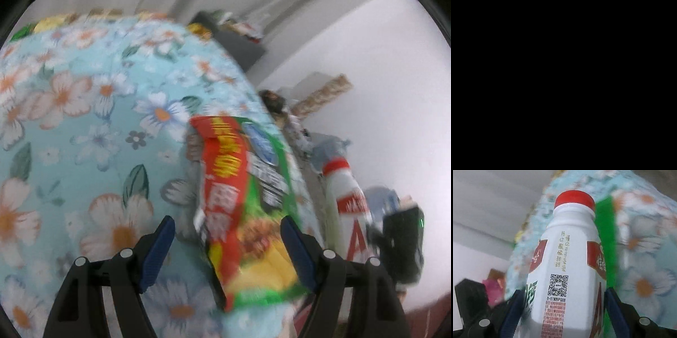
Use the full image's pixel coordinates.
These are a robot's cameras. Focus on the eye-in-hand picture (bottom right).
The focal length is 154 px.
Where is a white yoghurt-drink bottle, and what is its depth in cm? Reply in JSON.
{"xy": [562, 302], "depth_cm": 9.1}
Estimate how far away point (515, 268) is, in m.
0.535
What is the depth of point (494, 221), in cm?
132.1
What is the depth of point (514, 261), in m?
0.571
